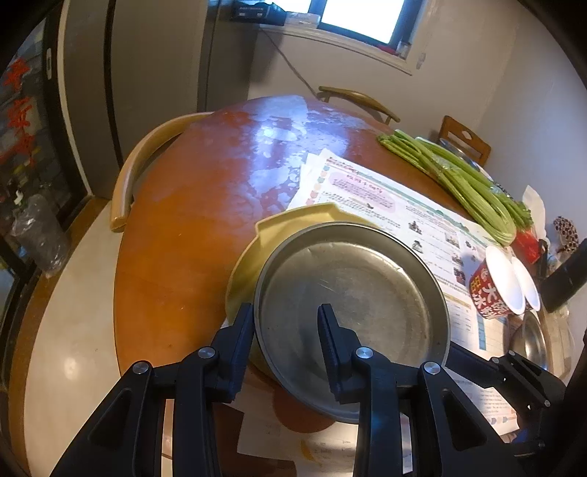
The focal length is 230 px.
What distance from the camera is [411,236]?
0.905ft

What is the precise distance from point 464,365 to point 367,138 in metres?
0.512

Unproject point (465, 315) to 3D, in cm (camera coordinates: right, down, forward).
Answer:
(22.1, 8.0, 21.3)

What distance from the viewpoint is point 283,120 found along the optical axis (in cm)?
42.4

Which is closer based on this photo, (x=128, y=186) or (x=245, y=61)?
(x=128, y=186)

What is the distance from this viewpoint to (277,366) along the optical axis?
116 millimetres

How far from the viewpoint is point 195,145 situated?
0.300 meters

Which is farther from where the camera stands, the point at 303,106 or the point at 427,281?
the point at 303,106

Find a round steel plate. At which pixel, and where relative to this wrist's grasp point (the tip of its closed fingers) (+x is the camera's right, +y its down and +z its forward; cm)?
(352, 301), offset (4.4, 0.0, 2.0)

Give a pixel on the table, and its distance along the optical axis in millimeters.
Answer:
(205, 206), 228 millimeters

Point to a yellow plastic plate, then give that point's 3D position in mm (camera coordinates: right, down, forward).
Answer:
(293, 224), at (3, -21, 177)

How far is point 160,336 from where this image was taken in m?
0.141

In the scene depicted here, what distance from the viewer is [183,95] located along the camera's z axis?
61.4 cm

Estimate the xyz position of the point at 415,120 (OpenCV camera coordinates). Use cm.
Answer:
(80.7, -83.6, 110.7)

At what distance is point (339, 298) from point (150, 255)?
166 mm

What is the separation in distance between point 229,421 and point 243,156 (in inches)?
12.34

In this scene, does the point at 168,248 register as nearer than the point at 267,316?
No

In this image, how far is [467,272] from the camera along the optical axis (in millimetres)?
262

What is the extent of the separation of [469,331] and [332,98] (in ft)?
4.491

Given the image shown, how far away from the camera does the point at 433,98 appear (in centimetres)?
96.1
